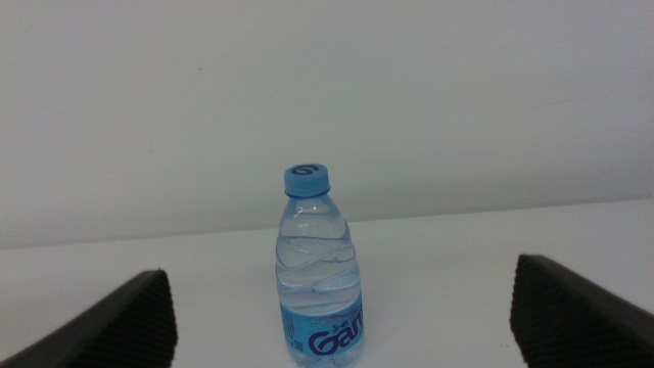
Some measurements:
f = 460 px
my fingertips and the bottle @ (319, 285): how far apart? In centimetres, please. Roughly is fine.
21 cm.

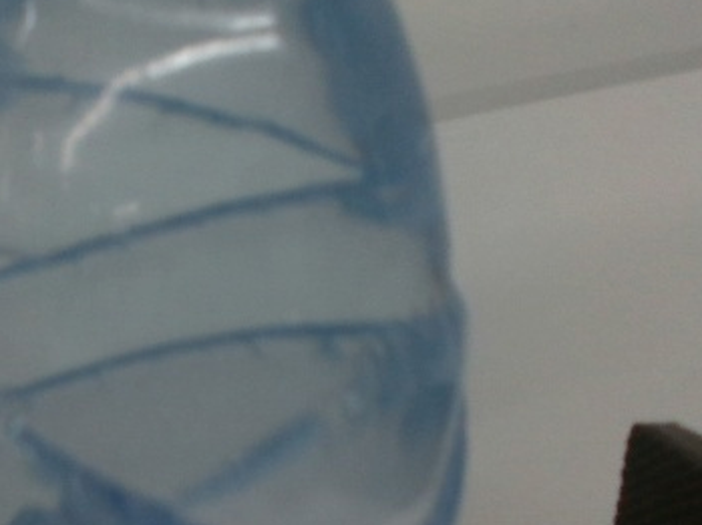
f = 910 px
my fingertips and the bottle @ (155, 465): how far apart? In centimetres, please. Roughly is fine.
10 cm.

